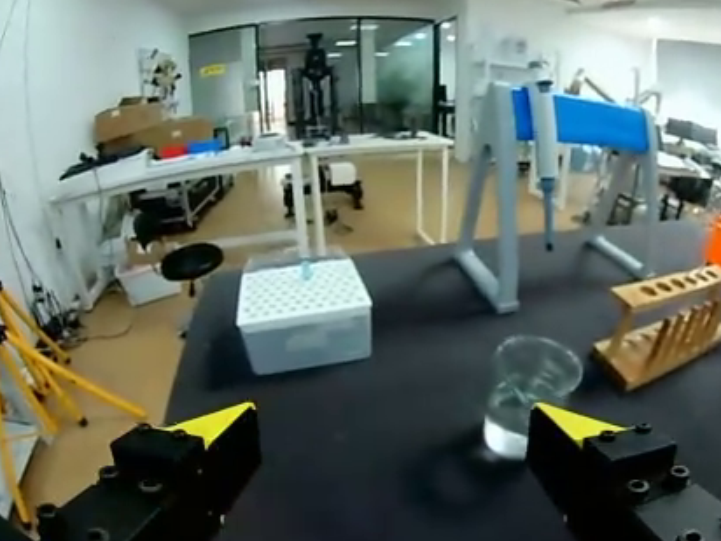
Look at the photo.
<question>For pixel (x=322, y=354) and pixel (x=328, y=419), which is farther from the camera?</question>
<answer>Pixel (x=322, y=354)</answer>
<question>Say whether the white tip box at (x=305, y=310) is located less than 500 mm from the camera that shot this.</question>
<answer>Yes</answer>
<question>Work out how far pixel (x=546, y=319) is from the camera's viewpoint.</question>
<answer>About 415 mm</answer>
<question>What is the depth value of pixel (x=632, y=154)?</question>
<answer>About 462 mm</answer>
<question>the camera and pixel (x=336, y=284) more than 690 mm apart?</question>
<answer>No</answer>
